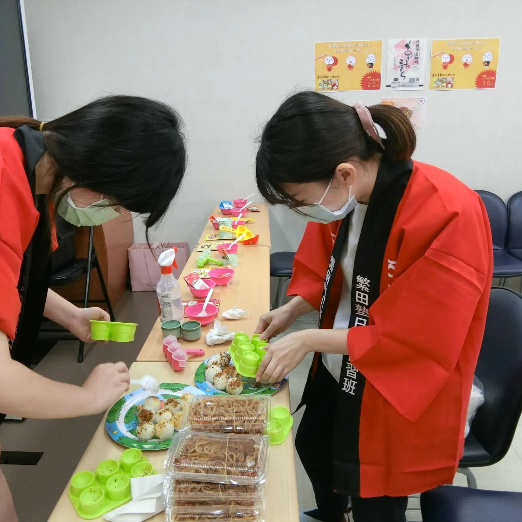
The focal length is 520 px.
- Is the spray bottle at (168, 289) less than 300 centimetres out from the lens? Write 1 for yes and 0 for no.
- 1
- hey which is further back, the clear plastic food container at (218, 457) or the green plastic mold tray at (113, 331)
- The green plastic mold tray
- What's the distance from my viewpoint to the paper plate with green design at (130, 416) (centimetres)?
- About 113.9 centimetres
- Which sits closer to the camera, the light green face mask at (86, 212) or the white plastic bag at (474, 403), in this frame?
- The light green face mask
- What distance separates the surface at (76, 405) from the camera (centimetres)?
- About 94.2 centimetres
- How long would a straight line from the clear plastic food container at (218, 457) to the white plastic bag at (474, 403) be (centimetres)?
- About 74.3 centimetres
